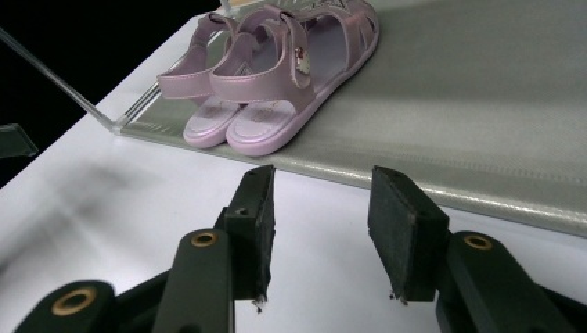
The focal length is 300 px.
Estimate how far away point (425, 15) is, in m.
0.242
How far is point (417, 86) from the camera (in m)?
0.197
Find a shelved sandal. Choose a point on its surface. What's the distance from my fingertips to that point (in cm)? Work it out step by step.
Where the fingertips would meet: pixel (316, 183), depth ≈ 11.2 cm
Shelved sandal: pixel (331, 33), depth ≈ 28.2 cm
Ahead = object depth − fingertip depth = 28.2 − 11.2 = 17.0 cm
Right of the fingertips ≈ 2.7 cm
Down from the fingertips ≈ -13.1 cm
Total distance = √(ahead² + right² + down²) = √(17.0² + 2.7² + (-13.1)²) = 21.6 cm
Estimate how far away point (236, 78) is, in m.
0.174
